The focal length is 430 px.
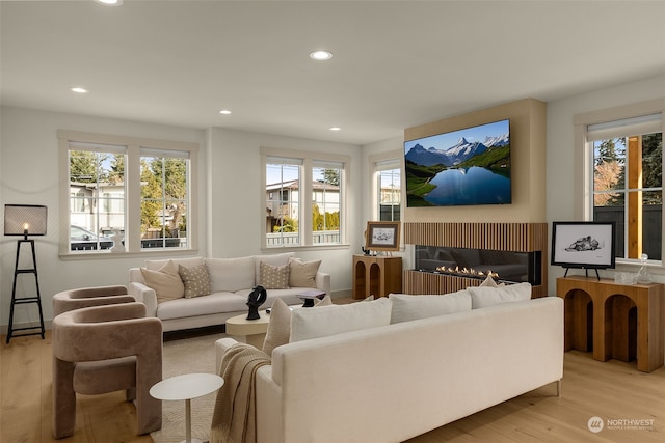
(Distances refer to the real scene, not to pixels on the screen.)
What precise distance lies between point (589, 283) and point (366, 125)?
329 centimetres

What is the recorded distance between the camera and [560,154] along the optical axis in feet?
15.1

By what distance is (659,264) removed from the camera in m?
3.94

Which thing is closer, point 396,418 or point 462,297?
point 396,418

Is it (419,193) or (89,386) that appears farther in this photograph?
(419,193)

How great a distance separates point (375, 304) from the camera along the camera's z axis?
2438 millimetres

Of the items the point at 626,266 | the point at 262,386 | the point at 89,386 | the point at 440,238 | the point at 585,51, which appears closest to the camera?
the point at 262,386

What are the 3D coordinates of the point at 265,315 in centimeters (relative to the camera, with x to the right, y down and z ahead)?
(-61, 86, 393)

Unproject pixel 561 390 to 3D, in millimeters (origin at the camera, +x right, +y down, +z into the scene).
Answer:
(1725, 1275, 3242)

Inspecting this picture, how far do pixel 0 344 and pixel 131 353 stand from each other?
299 cm

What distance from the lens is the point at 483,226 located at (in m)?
5.04

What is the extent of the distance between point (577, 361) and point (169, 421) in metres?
3.50

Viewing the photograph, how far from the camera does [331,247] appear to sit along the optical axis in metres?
7.16

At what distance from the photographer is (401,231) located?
653 centimetres

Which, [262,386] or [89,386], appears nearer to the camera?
[262,386]

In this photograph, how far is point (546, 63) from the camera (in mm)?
3578

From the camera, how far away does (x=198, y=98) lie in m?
4.58

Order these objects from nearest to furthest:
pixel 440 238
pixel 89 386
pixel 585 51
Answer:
pixel 89 386 → pixel 585 51 → pixel 440 238

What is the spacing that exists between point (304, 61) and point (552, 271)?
3.39m

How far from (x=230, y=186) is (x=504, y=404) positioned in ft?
14.6

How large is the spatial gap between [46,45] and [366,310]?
119 inches

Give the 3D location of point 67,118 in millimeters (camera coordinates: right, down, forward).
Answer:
(-3222, -1248, 5227)

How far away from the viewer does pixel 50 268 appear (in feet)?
16.8
